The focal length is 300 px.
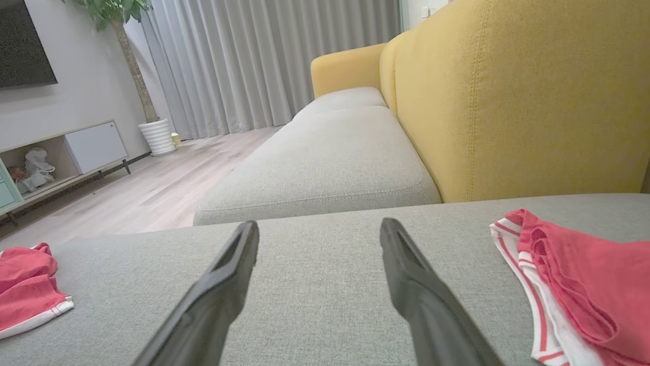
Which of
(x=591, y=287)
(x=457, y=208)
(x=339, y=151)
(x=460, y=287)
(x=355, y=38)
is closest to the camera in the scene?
(x=591, y=287)

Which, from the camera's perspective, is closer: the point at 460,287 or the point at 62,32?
the point at 460,287

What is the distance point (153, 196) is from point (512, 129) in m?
2.088

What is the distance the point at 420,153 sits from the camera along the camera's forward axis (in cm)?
86.6

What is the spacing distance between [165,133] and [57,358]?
3.620 m

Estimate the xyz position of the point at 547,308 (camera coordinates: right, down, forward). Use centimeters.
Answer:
(15.6, 8.8, 20.7)

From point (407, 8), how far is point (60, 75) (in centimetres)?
311.3

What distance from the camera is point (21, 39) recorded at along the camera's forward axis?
84.74 inches

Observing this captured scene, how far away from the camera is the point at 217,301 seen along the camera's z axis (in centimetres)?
7.2

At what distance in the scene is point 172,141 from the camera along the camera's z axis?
350.7cm

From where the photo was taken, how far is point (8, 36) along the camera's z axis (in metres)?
2.055

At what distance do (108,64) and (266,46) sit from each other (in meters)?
1.675

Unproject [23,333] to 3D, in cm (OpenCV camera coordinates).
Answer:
(-32.2, 16.0, 28.7)

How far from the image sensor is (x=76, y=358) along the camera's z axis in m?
0.245

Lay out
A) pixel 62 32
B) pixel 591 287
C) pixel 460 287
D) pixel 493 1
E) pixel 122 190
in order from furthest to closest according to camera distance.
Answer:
1. pixel 62 32
2. pixel 122 190
3. pixel 493 1
4. pixel 460 287
5. pixel 591 287

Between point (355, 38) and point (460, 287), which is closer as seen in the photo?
point (460, 287)

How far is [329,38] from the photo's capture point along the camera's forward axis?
356.1cm

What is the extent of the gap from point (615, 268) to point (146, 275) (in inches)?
17.84

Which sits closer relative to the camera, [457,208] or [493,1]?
[457,208]

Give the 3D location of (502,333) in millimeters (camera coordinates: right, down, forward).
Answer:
(126, 107, 209)

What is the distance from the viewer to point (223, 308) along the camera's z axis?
0.073 m

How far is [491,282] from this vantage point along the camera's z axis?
0.256 meters

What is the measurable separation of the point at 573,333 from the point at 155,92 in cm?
430.5
